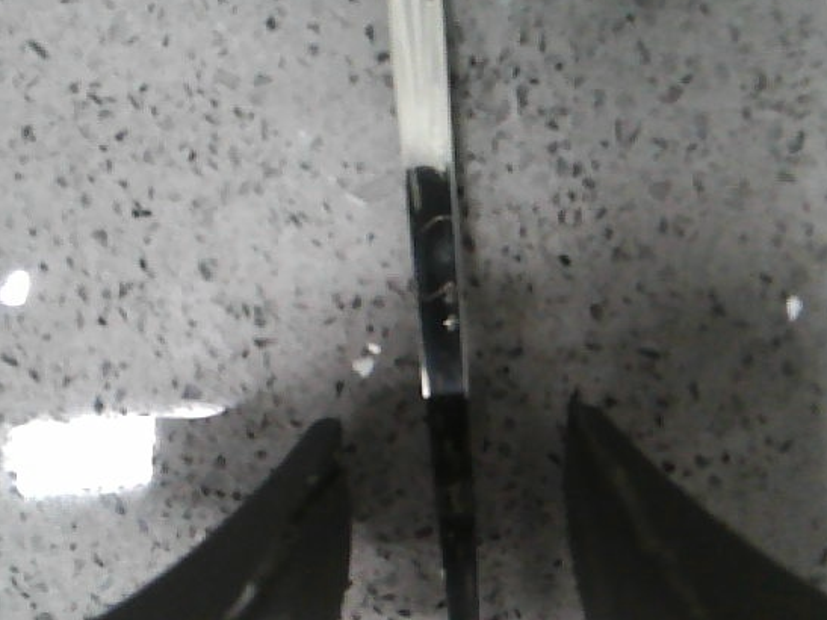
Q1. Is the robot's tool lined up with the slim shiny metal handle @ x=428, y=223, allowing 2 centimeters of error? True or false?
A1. false

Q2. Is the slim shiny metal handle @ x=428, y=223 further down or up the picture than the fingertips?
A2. up

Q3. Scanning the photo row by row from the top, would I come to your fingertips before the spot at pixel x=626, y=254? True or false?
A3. false

